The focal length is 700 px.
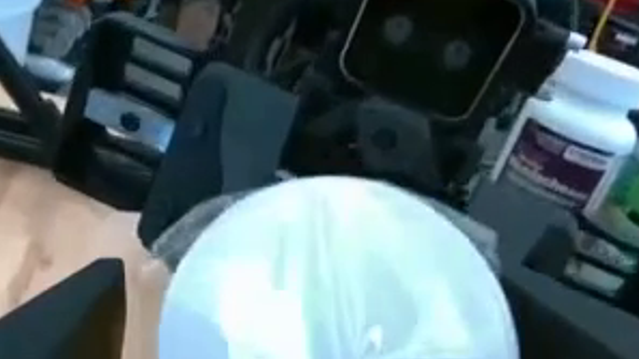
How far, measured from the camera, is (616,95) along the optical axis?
41.0 centimetres

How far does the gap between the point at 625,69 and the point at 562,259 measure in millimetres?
265

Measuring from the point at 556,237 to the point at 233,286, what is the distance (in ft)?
0.43

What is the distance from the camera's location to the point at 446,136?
0.22 m

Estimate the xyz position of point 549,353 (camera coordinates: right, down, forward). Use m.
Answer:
(0.028, 0.021, 0.089)

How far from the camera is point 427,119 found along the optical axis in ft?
0.72

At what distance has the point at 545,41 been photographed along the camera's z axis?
0.679 ft

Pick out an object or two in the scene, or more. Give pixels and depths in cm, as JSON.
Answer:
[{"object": "white cap", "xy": [336, 355], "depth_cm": 8.4}]

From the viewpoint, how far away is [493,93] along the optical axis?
0.21 m

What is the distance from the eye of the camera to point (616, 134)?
40.8 cm

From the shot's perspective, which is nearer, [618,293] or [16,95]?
[618,293]

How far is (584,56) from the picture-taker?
1.368ft

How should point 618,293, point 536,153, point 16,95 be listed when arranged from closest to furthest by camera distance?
point 618,293
point 536,153
point 16,95

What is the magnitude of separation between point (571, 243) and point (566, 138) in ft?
0.72

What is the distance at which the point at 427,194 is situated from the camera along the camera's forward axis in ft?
0.70

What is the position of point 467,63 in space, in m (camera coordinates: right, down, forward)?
(0.043, -0.034, 0.211)

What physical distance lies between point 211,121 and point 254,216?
97 millimetres

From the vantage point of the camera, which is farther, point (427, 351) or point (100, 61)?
point (100, 61)
